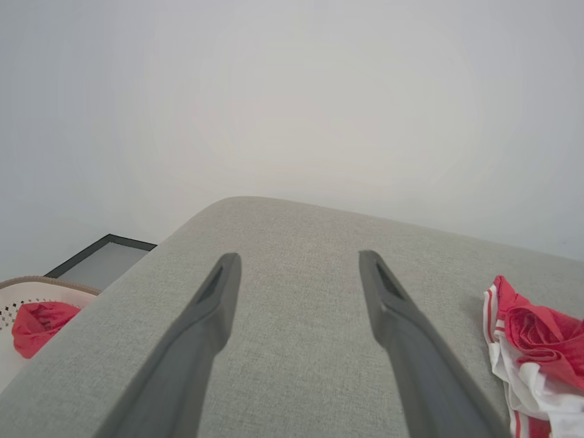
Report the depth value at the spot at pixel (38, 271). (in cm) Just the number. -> 81.6
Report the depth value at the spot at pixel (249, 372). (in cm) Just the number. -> 25.1
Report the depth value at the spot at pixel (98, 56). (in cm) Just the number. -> 75.6
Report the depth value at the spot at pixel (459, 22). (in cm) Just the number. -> 55.5
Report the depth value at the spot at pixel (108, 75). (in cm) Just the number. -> 77.6
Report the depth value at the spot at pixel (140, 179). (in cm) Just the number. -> 89.7
